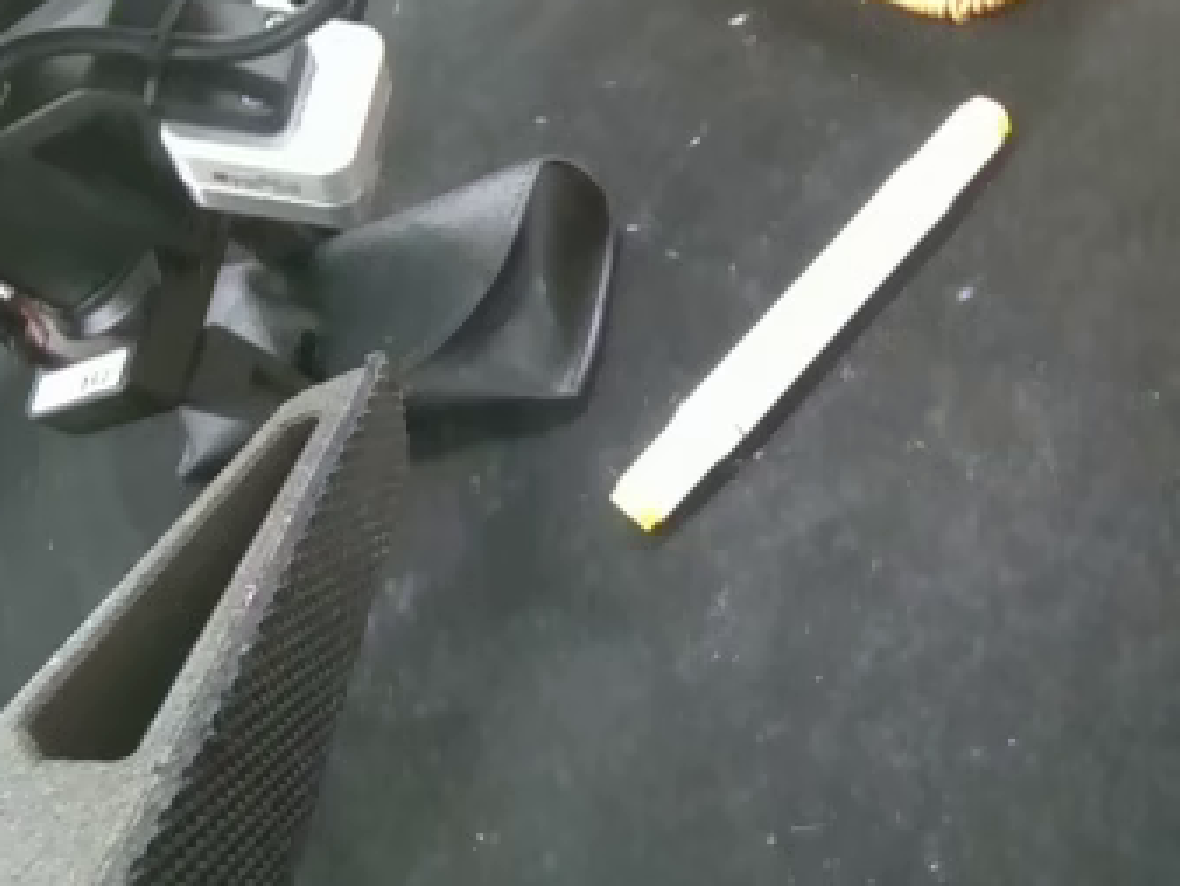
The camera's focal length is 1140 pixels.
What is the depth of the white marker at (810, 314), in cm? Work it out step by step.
Real span: about 15.2 cm
Edges: (629, 512), (999, 110)
Span in pixels = sqrt((999 - 629)^2 + (512 - 110)^2) = 546 px
Depth = focal length * real span / span in pixels = 1140 * 15.2 / 546 = 31.7 cm
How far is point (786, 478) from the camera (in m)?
0.299
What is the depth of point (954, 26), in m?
0.353
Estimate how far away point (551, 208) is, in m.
0.341
